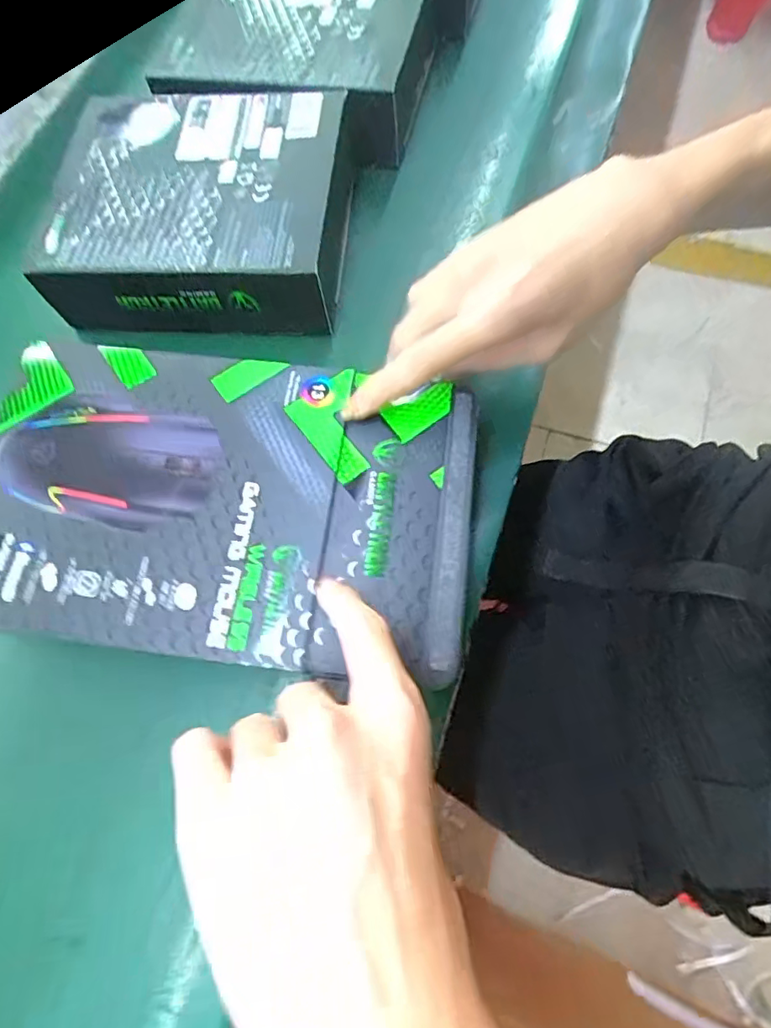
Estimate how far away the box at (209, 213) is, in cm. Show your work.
Edges: (42, 217), (349, 217)
Actual size ≈ 20.8 cm
Apparent size = 349 − 42 = 307 px
Focal length ≈ 550 px
Distance from the camera = focal length × actual size ÷ apparent size = 550 × 20.8 ÷ 307 = 37.3 cm
